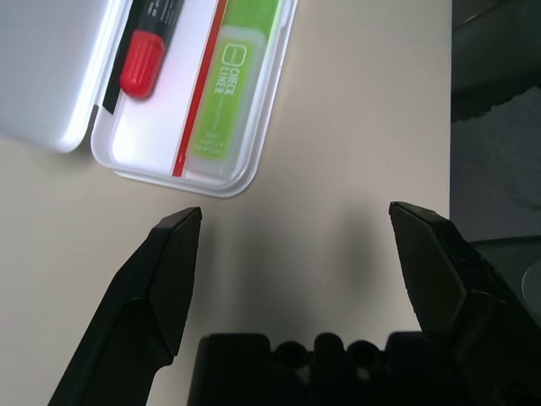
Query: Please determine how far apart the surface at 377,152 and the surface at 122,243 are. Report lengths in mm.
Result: 138 mm
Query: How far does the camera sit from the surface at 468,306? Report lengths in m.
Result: 0.072 m
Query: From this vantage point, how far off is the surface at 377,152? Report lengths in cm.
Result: 16.8 cm
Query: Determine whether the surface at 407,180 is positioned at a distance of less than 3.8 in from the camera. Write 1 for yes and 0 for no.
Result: 0
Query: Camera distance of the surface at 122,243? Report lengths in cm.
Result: 17.2 cm
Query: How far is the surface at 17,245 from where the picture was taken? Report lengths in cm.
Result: 17.5 cm
